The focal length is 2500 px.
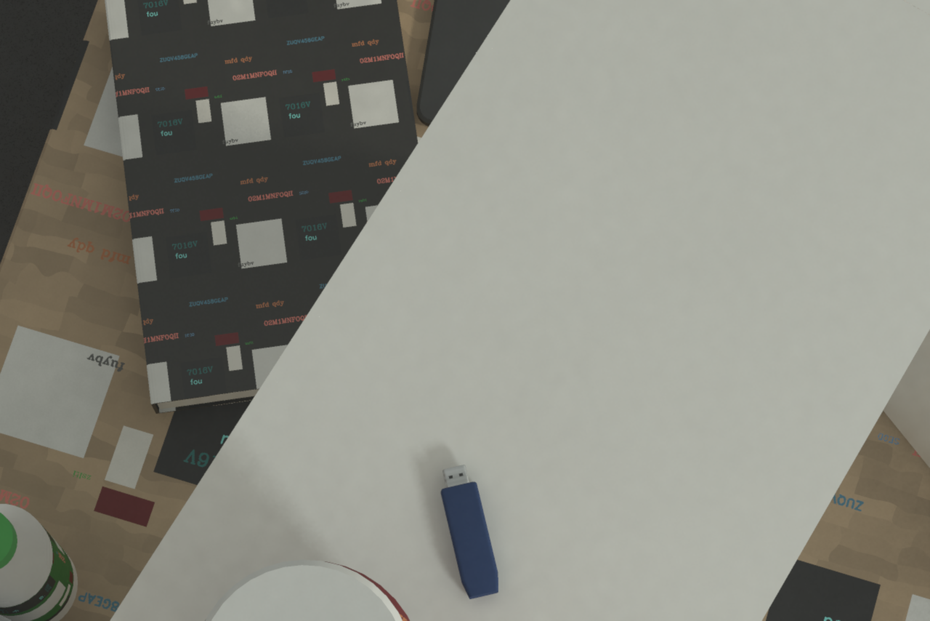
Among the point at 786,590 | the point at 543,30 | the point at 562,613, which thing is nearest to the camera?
the point at 562,613

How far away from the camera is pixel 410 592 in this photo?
0.862m

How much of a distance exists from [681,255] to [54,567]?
19.69 inches

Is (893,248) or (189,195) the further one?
(189,195)

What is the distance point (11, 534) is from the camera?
121.3 cm

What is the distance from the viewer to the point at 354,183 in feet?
4.551

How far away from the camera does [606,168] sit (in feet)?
2.960

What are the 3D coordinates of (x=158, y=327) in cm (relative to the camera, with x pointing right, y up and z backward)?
(-16.7, -0.9, -136.5)

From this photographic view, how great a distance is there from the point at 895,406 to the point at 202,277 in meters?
0.384

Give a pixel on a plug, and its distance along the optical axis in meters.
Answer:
(469, 534), 0.860 meters

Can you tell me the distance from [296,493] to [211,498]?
29mm

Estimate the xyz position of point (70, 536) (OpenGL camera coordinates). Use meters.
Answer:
(-0.214, -0.123, -1.359)

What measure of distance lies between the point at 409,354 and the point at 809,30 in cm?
19.1

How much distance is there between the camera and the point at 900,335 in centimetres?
88.6

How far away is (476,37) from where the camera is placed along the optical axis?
142.7 cm

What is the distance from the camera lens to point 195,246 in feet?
4.519

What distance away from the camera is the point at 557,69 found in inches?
35.92

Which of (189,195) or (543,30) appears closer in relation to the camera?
(543,30)
